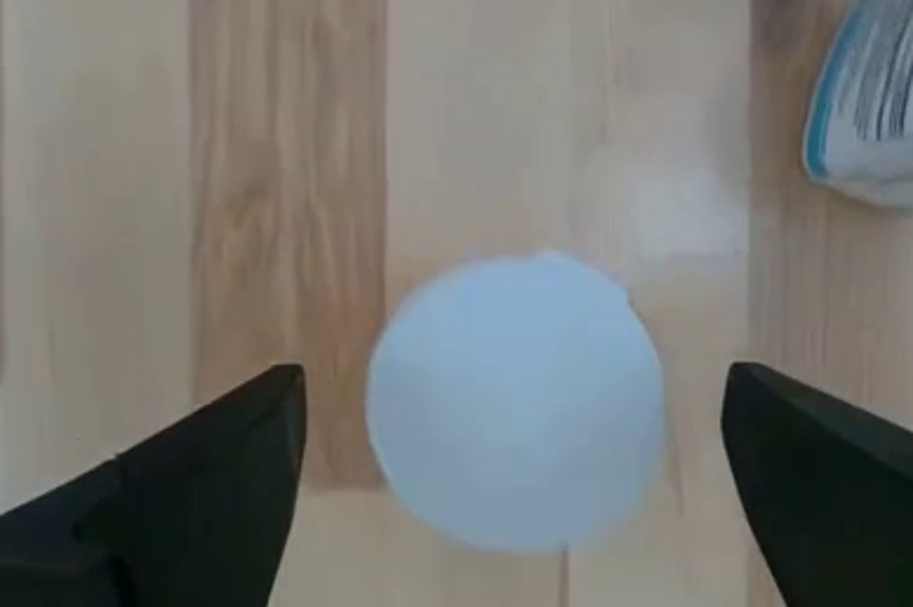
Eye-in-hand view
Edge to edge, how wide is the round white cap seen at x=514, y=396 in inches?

I'd estimate 1.7 inches.

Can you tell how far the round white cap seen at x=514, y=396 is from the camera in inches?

It's roughly 4.4 inches from the lens.

